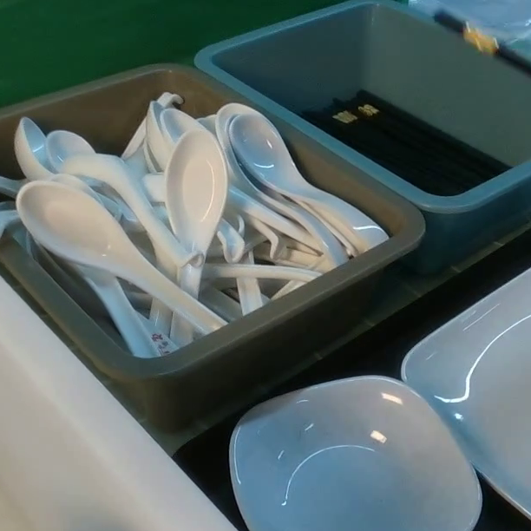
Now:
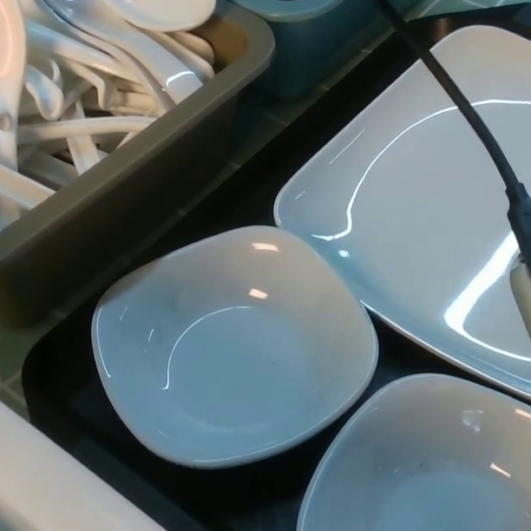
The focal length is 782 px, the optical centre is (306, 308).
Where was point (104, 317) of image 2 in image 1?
[242, 434]
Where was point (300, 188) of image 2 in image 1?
[432, 350]
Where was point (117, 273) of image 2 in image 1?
[256, 398]
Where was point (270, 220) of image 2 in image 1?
[397, 375]
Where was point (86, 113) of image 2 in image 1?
[255, 260]
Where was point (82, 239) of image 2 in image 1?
[239, 363]
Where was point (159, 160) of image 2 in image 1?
[315, 309]
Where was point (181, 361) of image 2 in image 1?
[301, 485]
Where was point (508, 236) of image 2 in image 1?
out of view
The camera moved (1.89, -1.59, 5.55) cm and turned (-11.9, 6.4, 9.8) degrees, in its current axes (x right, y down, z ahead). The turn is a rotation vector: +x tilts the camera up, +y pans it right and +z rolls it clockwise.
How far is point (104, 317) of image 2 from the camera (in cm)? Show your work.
Match in image 1: (242, 434)
Lens distortion: small
Without the rotation = (242, 434) rotated by (11.9, -6.4, -9.8) degrees = (163, 288)
Parallax in x = 163 − 104 = 59 px
Pixels from centre = 163 − 306 = -143 px
Depth = (focal length × move right − pixels from centre × move ahead) / parallax = (782 × 1.89 − (-143) × 5.55) / 59 = (1477.98 − (-793.65)) / 59 = 2271.63 / 59 = 38.5 cm
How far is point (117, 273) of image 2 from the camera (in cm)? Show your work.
Match in image 1: (256, 398)
Lens distortion: small
Without the rotation = (256, 398) rotated by (11.9, -6.4, -9.8) degrees = (170, 251)
Parallax in x = 170 − 117 = 53 px
Pixels from centre = 170 − 306 = -136 px
Depth = (focal length × move right − pixels from centre × move ahead) / parallax = (782 × 1.89 − (-136) × 5.55) / 53 = (1477.98 − (-754.8)) / 53 = 2232.78 / 53 = 42.1 cm
